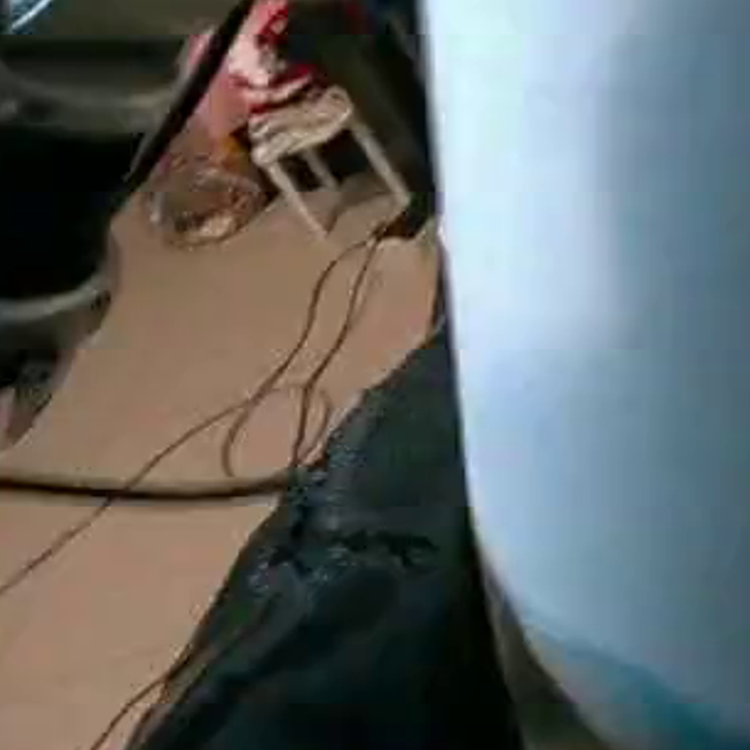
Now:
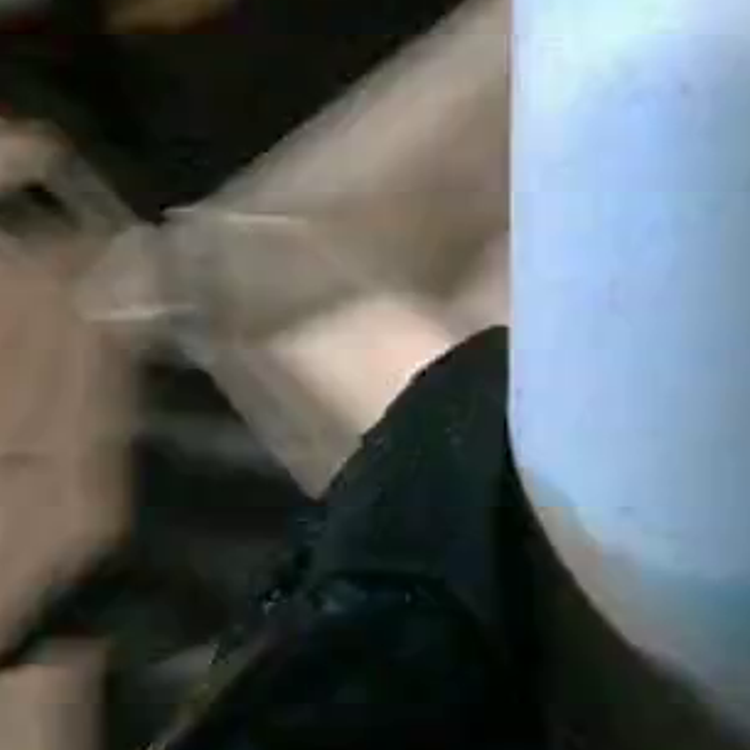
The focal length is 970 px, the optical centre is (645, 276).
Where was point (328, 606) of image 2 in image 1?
on the gripper
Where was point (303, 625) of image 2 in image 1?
on the gripper
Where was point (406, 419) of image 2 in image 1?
on the gripper
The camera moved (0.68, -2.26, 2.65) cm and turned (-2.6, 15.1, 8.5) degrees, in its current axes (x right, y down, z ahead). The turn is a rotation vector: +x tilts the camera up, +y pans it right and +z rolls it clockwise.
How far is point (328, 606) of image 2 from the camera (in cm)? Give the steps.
In image 1: it moves with the camera, so can't triangulate
Depth ≈ 6.4 cm
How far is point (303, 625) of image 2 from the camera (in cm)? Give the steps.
In image 1: it moves with the camera, so can't triangulate
Depth ≈ 6.3 cm
